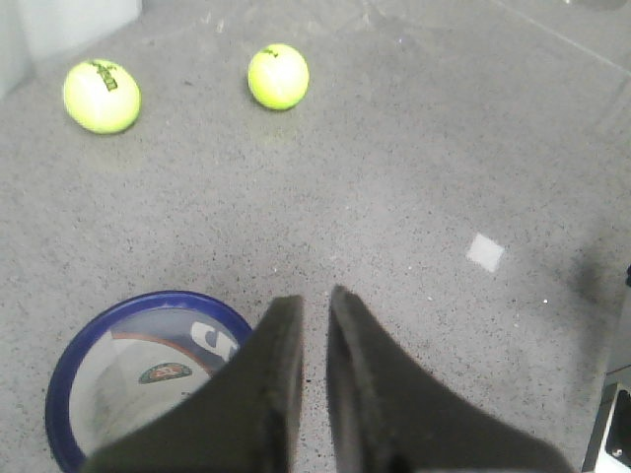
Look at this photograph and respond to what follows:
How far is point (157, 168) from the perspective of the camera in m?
0.48

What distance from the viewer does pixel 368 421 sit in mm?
71

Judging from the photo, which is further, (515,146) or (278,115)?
(515,146)

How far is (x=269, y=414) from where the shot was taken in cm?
6.7

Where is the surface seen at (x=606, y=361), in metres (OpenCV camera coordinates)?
(0.279, 0.141, 0.468)

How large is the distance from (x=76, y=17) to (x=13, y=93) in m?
0.11

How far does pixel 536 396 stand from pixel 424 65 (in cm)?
42.8

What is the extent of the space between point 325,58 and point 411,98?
121 mm

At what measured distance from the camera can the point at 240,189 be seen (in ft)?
1.60

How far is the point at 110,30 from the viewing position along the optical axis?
0.57 metres

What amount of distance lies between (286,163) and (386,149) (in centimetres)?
12.2

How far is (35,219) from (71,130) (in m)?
0.10

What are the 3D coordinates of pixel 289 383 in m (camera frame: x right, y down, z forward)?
(-0.005, 0.028, 0.081)

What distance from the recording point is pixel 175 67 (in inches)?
21.93

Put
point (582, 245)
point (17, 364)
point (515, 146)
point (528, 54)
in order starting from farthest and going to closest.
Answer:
point (528, 54) → point (515, 146) → point (582, 245) → point (17, 364)

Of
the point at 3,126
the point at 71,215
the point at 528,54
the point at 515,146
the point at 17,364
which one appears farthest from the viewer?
the point at 528,54

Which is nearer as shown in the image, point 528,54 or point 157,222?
point 157,222

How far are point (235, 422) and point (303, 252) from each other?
0.40 meters

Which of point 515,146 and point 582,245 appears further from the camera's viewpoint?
point 515,146

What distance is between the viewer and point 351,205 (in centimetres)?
50.5

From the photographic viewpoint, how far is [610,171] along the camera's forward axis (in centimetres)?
61.3

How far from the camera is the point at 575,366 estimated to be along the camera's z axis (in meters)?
0.46

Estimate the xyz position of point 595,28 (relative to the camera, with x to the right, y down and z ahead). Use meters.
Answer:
(0.456, -0.304, 0.795)
